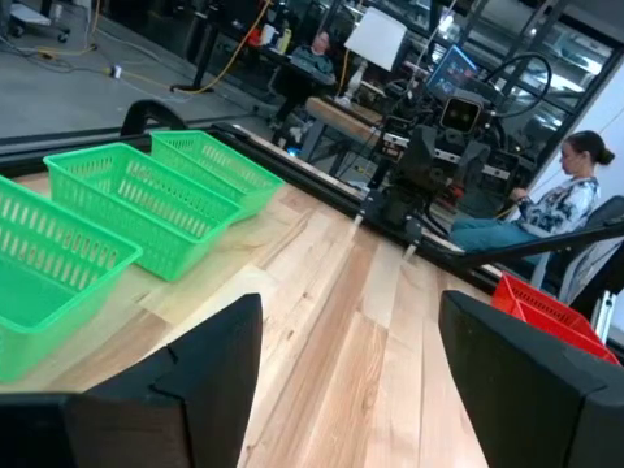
The camera is separated from the spot at pixel (x=113, y=226) by 0.4 m.
The camera is separated from the spot at pixel (x=623, y=120) by 3.2 m.
The camera is separated from the spot at pixel (x=390, y=59) by 2.5 m.
The camera is separated from the spot at pixel (x=369, y=26) by 2.5 m.
The camera is separated from the spot at pixel (x=219, y=57) by 4.2 m.
